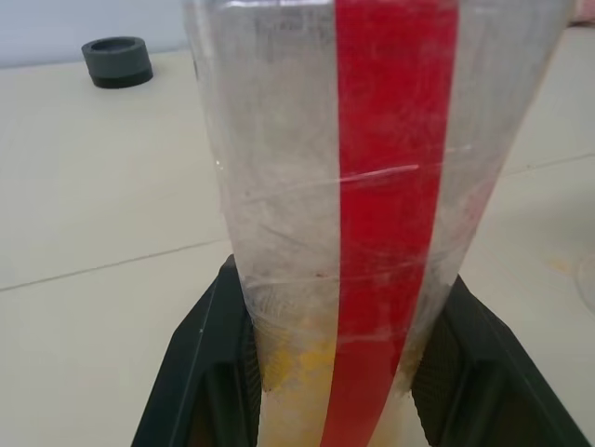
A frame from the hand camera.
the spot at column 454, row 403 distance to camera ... 6 cm
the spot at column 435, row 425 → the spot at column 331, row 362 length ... 2 cm
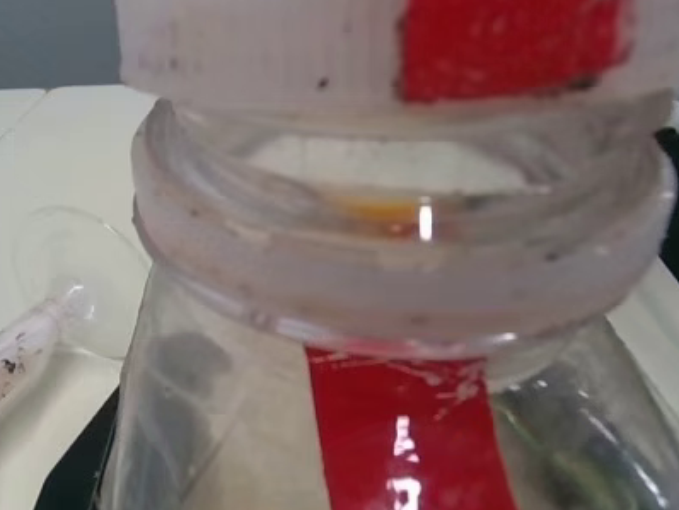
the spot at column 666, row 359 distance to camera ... 29 cm
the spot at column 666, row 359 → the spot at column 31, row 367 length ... 25 cm
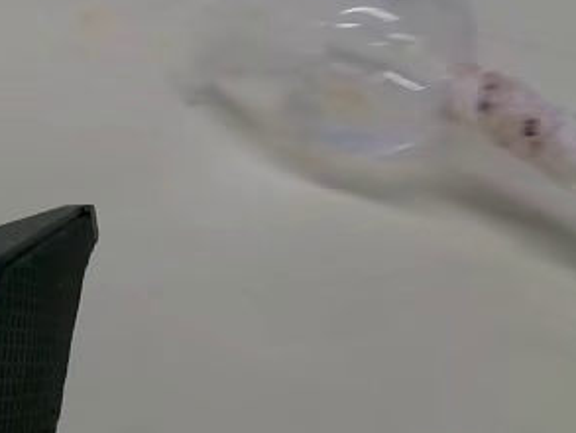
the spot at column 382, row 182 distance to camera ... 23 cm
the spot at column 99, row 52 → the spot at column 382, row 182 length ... 12 cm
